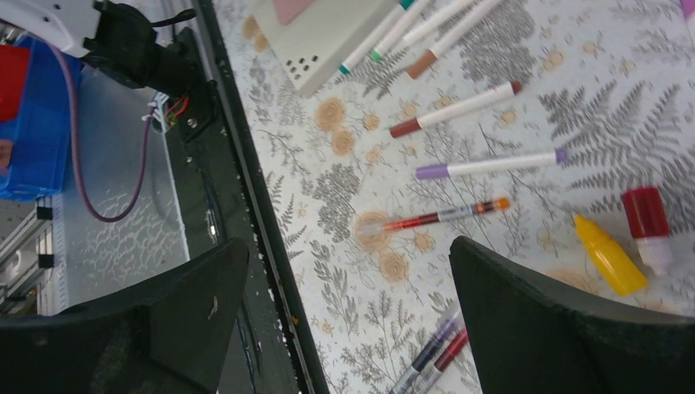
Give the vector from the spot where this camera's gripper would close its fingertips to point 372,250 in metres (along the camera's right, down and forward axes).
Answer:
(0.022, 0.031, 0.205)

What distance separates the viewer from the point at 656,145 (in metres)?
0.255

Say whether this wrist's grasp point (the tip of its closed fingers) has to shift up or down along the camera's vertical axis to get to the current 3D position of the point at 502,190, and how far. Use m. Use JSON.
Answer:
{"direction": "up", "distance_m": 0.028}

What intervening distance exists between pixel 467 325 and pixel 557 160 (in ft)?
0.677

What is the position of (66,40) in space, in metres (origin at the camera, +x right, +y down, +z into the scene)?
(-0.328, -0.185, 0.405)

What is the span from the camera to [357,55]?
0.392 meters

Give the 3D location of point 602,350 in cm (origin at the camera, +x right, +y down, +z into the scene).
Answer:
(4.2, 2.5, 5.9)

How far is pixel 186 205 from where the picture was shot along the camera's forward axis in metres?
0.509

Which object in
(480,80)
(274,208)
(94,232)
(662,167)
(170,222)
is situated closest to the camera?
(662,167)

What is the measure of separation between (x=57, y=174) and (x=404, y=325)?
0.780m

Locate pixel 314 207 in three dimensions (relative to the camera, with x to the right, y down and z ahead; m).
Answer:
(-0.041, 0.007, 0.399)

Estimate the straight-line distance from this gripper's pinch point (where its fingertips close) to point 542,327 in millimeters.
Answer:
84

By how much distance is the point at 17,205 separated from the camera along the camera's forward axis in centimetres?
81.0

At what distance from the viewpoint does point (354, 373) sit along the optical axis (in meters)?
0.344

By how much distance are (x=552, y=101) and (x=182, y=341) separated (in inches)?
12.50

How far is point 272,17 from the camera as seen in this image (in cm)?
47.3

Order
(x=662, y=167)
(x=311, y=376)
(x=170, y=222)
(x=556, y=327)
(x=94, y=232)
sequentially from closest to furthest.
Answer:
1. (x=556, y=327)
2. (x=662, y=167)
3. (x=311, y=376)
4. (x=170, y=222)
5. (x=94, y=232)

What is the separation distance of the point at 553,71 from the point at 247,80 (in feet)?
1.236

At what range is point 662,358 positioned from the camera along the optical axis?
4.9 centimetres

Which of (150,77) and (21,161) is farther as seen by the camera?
(21,161)

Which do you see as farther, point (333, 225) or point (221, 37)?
point (221, 37)

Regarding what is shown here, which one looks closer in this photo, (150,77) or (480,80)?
(480,80)

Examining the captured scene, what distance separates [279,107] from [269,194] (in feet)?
0.366

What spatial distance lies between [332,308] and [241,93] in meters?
0.319

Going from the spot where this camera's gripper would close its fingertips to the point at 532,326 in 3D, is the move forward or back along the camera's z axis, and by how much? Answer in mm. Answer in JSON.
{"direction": "back", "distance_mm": 67}

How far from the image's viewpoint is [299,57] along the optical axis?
0.426m

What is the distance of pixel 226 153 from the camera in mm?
486
